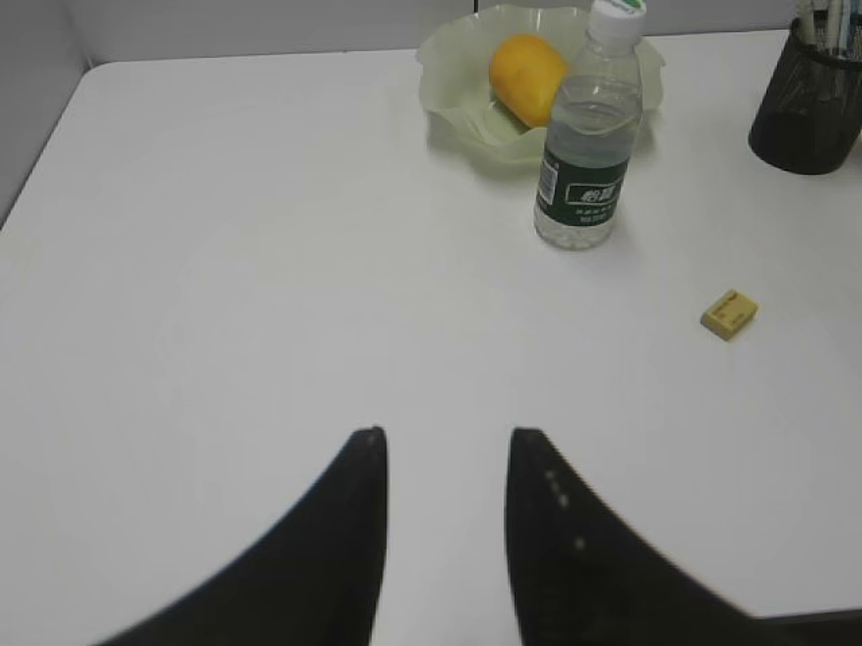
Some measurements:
Query: In a selfie-style mirrored version of this photo, is the yellow eraser on the right side?
A. yes B. no
Result: B.
Query: Should a planner that only sees the left half of the picture be able to grasp the yellow eraser?
A. no B. yes
Result: A.
